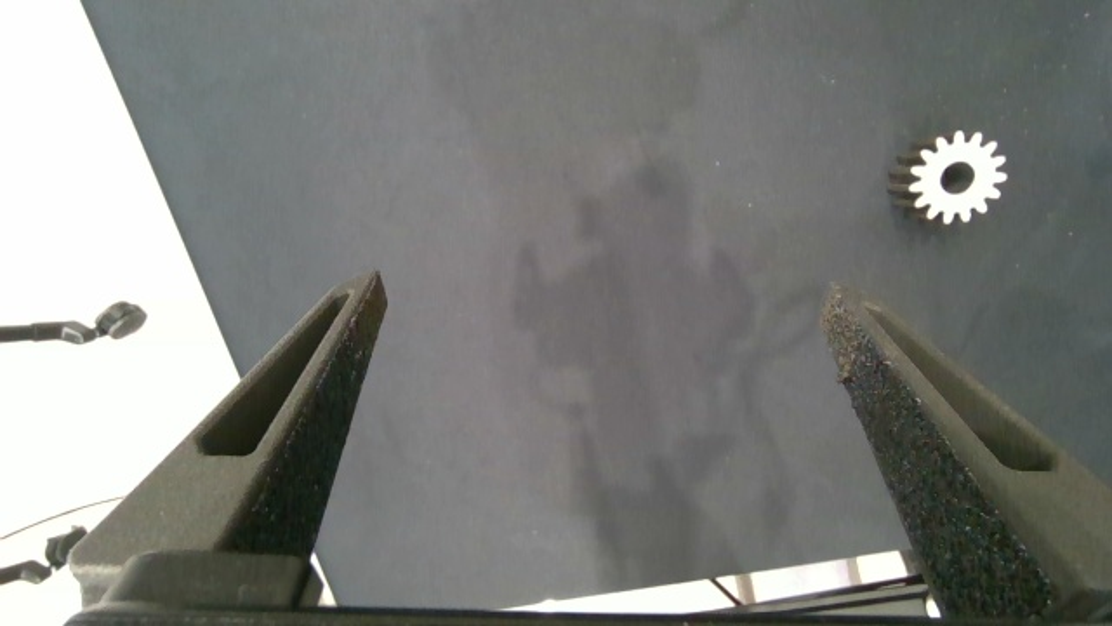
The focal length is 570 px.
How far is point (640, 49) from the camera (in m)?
0.295
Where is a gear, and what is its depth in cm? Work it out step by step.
Position in the image: (944, 176)
Edge pixels: (934, 140), (964, 221)
Size in pixels = √((964 - 934)² + (221 - 140)²) = 86 px
Real size ≈ 4.2 cm
Distance from the camera = focal length · real size / size in pixels = 570 · 4.2 / 86 = 27.8 cm
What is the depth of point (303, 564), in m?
0.064
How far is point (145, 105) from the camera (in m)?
0.334
